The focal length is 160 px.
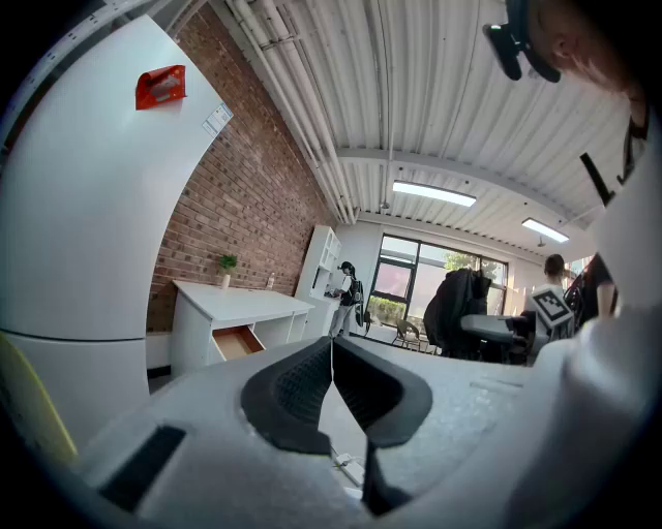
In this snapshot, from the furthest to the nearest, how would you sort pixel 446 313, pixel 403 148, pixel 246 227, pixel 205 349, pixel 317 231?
pixel 317 231, pixel 403 148, pixel 246 227, pixel 205 349, pixel 446 313

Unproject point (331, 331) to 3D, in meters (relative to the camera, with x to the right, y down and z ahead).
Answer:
(-0.057, 1.386, 2.985)

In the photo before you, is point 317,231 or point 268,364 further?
point 317,231

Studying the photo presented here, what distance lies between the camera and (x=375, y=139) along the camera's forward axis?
177.6 centimetres

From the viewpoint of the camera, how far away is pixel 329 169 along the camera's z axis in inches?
82.80

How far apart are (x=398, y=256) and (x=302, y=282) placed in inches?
103.36

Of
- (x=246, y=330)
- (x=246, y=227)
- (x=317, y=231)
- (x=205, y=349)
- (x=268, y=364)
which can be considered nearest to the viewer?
(x=268, y=364)

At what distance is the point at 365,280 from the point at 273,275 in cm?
236.7

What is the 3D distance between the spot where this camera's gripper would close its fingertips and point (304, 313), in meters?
1.759

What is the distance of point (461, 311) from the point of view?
0.174 meters

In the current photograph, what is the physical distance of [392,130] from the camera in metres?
1.338

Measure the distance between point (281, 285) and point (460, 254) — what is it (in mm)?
4385

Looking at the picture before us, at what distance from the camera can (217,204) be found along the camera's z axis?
3.349 feet

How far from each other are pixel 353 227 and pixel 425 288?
2.450 meters

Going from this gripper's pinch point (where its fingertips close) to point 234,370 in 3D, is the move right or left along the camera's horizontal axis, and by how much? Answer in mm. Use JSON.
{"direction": "left", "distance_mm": 57}

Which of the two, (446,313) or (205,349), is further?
(205,349)

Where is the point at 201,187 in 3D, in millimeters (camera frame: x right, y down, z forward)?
(-947, -535, 850)

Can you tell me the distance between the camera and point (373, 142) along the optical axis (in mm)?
1817

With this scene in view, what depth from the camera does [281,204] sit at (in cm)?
178.3

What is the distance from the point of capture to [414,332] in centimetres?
309.9

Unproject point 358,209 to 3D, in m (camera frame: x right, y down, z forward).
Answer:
(0.600, -1.331, 3.754)

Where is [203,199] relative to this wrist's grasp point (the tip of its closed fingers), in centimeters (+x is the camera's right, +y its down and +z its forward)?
(-96.0, -50.9, 78.6)

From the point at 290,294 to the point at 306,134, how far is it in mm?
2332

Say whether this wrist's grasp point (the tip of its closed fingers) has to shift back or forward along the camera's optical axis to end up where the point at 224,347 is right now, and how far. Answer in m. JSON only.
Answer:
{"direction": "forward", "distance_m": 0.626}

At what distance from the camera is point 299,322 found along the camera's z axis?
172.7 centimetres

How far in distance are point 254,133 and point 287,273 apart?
5.860ft

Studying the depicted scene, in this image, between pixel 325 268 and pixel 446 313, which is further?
pixel 325 268
